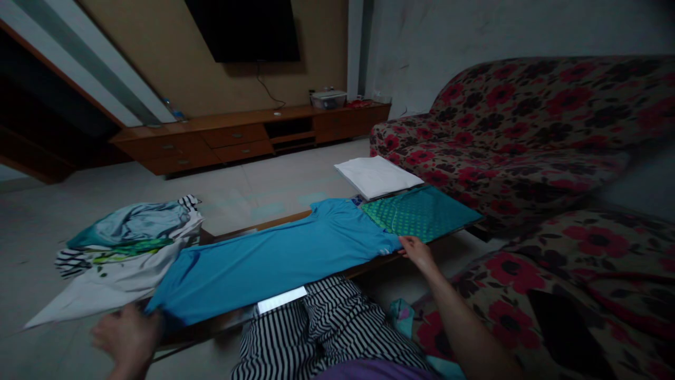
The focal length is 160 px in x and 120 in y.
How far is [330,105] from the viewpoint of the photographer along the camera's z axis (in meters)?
1.708

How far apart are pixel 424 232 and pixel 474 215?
0.747 feet

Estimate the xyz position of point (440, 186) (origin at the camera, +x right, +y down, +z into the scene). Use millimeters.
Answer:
(600, -69, 982)

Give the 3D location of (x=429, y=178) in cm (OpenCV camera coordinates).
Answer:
(55.0, -14.0, 101.7)

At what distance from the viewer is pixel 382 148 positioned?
4.010 ft

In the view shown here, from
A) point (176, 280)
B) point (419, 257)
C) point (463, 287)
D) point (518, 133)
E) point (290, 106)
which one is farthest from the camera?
point (290, 106)

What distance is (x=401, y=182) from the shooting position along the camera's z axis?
0.697m

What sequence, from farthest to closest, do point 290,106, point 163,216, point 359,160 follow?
1. point 290,106
2. point 359,160
3. point 163,216

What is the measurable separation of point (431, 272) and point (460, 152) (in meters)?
1.024

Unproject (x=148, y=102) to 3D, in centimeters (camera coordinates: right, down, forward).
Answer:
(-149.8, -96.7, 127.8)

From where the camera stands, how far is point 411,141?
1125 mm

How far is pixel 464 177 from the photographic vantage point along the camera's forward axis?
2.828 ft

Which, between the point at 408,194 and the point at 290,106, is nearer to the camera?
the point at 408,194

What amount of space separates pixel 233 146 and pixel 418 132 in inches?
61.37

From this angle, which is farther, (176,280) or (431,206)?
(431,206)

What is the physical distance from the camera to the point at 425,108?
1.698 m

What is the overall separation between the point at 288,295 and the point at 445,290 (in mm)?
349

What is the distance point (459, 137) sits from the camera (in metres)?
1.235

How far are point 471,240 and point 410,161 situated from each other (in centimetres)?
72.2

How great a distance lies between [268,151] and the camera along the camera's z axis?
1.702 meters

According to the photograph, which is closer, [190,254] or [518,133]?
[190,254]

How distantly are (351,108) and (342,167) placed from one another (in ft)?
4.607

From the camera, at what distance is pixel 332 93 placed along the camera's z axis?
1.751 m
